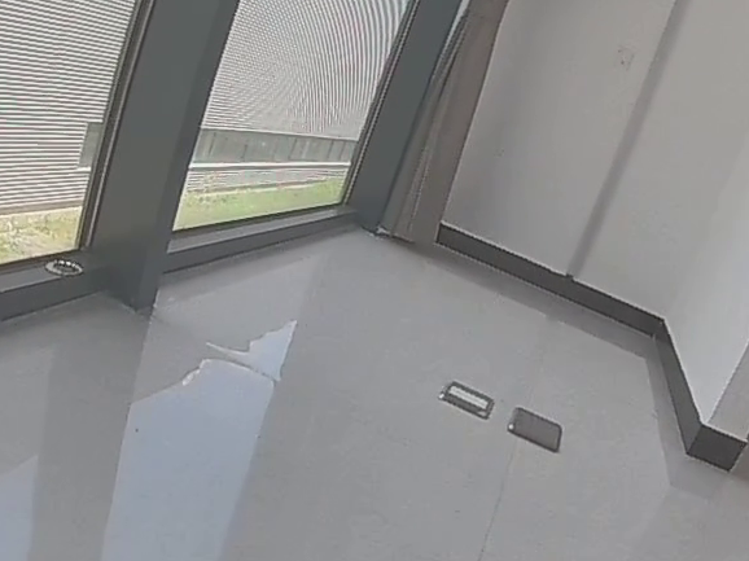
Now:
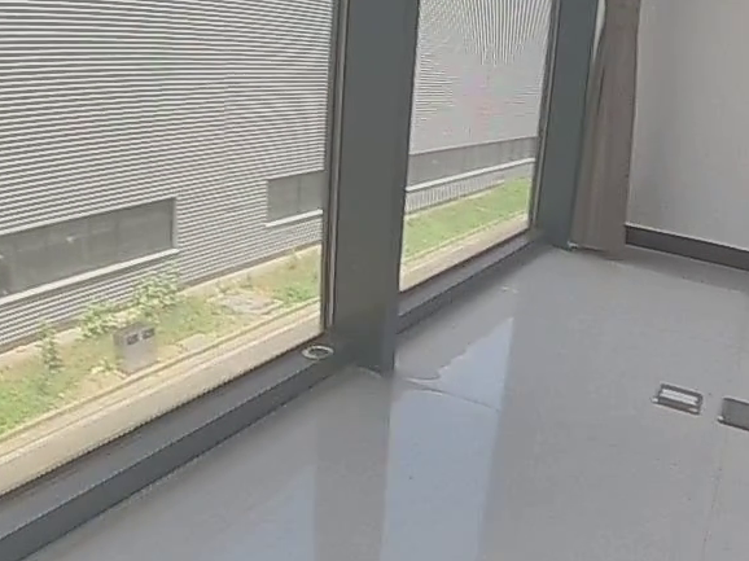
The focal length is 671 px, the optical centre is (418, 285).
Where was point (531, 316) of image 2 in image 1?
[326, 291]
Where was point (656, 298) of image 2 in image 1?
[458, 299]
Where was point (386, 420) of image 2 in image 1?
[137, 362]
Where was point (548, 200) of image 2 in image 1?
[366, 178]
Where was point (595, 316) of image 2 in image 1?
[391, 302]
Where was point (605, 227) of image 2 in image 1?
[420, 218]
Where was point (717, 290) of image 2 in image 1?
[521, 305]
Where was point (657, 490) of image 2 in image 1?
[431, 493]
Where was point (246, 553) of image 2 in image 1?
out of view
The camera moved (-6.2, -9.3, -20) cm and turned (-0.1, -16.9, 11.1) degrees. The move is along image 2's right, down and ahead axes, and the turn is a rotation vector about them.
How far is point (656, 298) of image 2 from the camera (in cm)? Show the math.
In image 1: (458, 299)
Lens distortion: small
With the camera's turn undone = (458, 299) rotated by (0.1, 16.9, -11.1) degrees = (667, 270)
Disparity in y = 270 - 298 = -28 px
Pixels from centre = 270 - 285 = -15 px
Depth = (focal length * move down - pixels from centre * move ahead) / disparity = (671 * (-9.3) - (-15) * (-20)) / (-28) = (-6240.3 - 300) / (-28) = -6540.3 / (-28) = 233.6 cm
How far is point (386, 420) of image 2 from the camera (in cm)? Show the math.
In image 1: (137, 362)
Lens distortion: too large to triangulate
Depth ~ 139.8 cm
